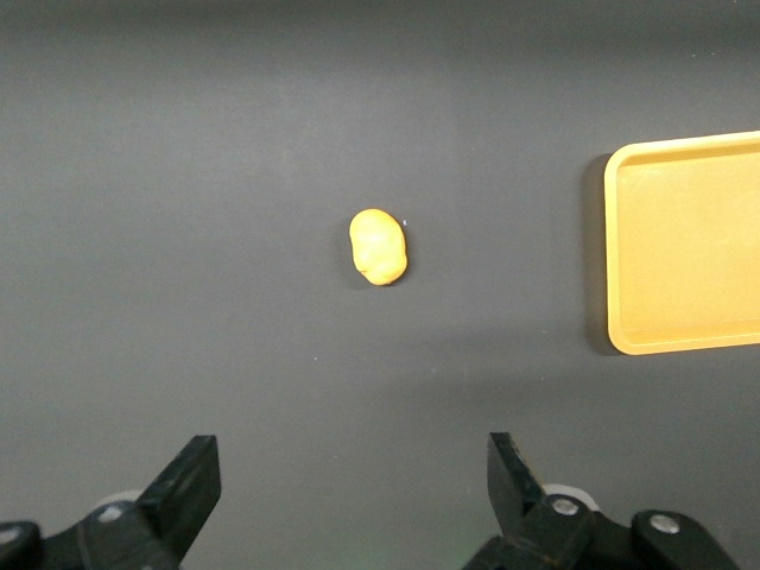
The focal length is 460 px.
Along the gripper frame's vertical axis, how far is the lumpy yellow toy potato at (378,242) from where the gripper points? Go 8.4 cm up.
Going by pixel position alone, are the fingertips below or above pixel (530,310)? In the image, the fingertips are below pixel (530,310).
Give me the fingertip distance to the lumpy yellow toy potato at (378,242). Something like 40.2 cm.
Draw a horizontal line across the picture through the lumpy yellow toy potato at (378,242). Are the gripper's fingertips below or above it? The gripper's fingertips appear below the lumpy yellow toy potato at (378,242) in the picture.
